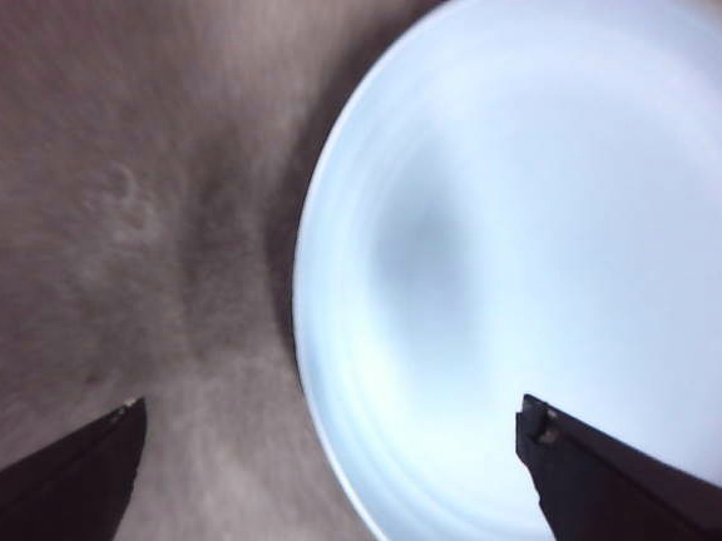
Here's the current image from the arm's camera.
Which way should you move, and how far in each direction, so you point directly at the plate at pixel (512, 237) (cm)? 6.1 right, then 2.4 up
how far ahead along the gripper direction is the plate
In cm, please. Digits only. 7.4
